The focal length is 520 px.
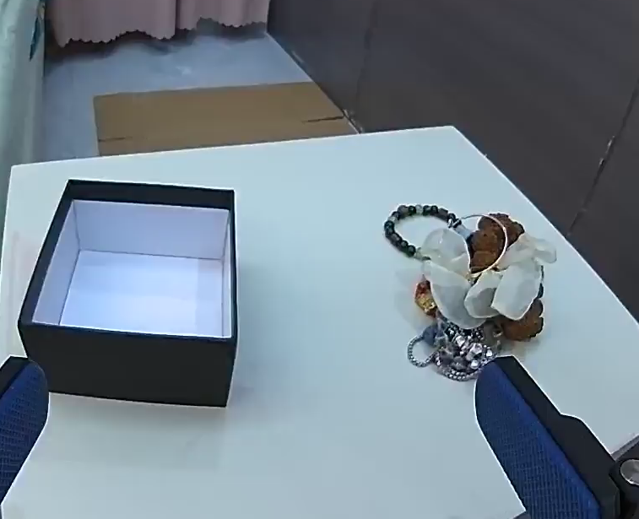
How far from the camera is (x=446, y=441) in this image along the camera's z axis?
0.892ft

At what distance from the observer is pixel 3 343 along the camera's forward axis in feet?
0.842

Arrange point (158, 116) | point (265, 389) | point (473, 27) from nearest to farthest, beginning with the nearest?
1. point (265, 389)
2. point (473, 27)
3. point (158, 116)

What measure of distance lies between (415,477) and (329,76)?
1.352 metres

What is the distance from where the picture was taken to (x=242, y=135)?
1.263 m

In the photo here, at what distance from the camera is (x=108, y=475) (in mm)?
221

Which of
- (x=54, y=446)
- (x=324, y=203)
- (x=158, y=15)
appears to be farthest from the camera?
(x=158, y=15)

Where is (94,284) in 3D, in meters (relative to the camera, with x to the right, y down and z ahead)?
(-0.139, 0.018, 0.301)

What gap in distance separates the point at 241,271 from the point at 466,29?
31.82 inches

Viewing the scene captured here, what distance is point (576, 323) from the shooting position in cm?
35.1

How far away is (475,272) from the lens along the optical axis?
1.086ft

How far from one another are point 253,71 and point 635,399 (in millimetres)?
1490

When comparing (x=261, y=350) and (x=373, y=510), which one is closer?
(x=373, y=510)

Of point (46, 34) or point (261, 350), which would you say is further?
point (46, 34)

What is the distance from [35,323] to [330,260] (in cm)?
20.7

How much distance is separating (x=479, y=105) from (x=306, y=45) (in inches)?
31.05

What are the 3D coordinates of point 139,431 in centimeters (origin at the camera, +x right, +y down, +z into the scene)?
(-8.8, 8.9, 24.2)

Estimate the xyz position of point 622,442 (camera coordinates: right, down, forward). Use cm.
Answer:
(19.5, 11.9, 27.6)

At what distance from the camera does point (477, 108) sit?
94.8 centimetres

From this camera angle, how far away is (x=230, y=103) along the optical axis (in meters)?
1.373

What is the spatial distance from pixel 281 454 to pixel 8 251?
22.2cm

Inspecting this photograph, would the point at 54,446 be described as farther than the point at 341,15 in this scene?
No

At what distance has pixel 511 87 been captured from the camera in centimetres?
85.3
